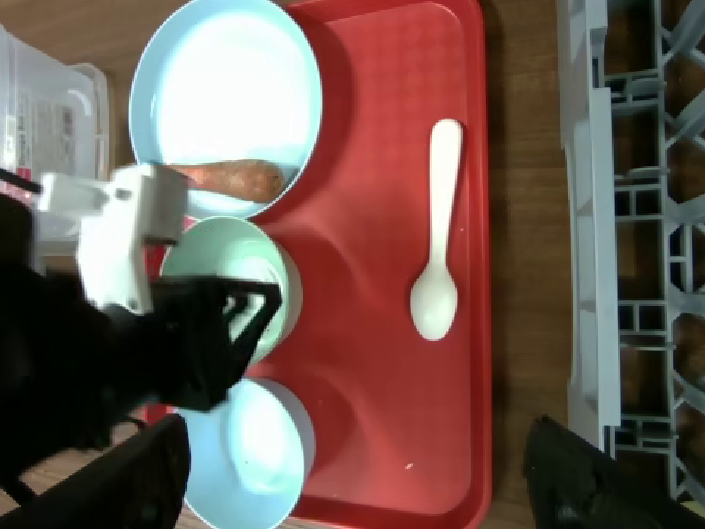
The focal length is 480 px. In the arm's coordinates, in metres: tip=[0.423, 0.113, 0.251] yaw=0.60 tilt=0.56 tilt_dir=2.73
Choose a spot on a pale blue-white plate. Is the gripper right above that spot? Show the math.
Pale blue-white plate: at (225, 96)
Spot straight below the gripper: (473, 328)
Error right in the image ≈ -0.212 m
Error up in the image ≈ 0.193 m
Image right, in the arm's axes = (cos(yaw), sin(yaw)) = (cos(0.60), sin(0.60)) = (0.825, 0.565)
Image up, in the arm's axes = (-sin(yaw), cos(yaw)) = (-0.565, 0.825)
Move = error right × image right + error up × image up = -0.212 × (0.825, 0.565) + 0.193 × (-0.565, 0.825) = (-0.284, 0.039) m
Goal = tip + move = (0.423, 0.113) + (-0.284, 0.039) = (0.139, 0.152) m
Length of the move = √((-0.284)² + 0.039²) = 0.287 m
Lined up (within 0.02 m)? 0.287 ≥ 0.02, so no
